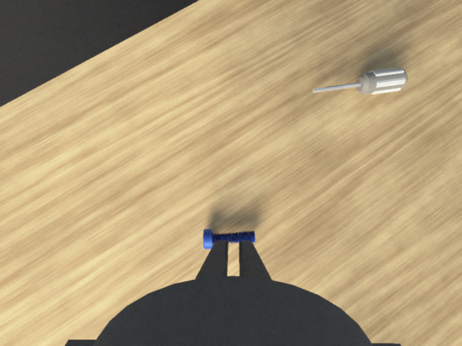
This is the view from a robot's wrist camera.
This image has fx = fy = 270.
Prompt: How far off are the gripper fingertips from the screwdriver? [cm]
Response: 19.4 centimetres.

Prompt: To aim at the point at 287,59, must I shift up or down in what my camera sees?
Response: Up.

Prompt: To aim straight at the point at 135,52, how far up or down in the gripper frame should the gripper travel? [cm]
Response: Up 9.4 centimetres.

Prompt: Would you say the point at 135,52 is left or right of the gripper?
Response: Left.

